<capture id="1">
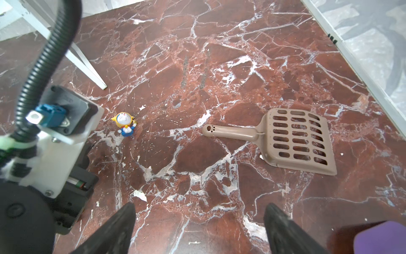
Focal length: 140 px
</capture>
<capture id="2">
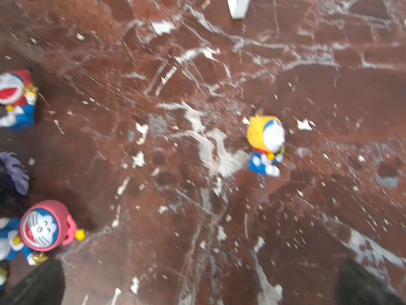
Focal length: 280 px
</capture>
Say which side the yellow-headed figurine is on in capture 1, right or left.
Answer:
left
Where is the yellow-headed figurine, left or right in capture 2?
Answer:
right
